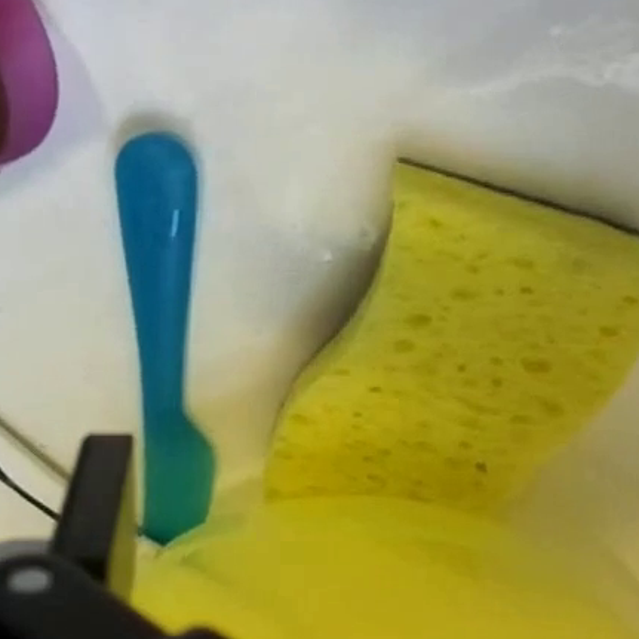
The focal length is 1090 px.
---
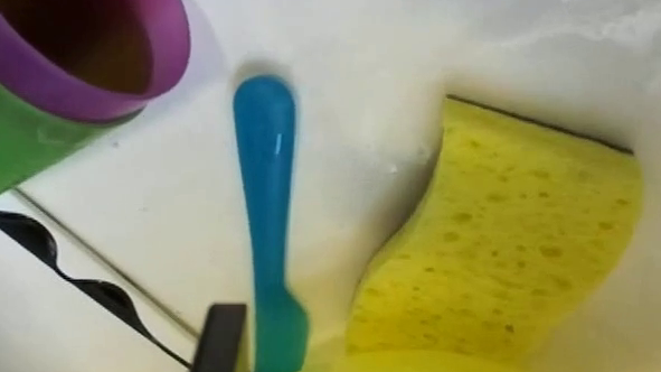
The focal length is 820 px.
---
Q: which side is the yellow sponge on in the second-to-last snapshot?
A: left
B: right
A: B
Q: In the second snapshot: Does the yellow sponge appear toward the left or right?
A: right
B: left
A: A
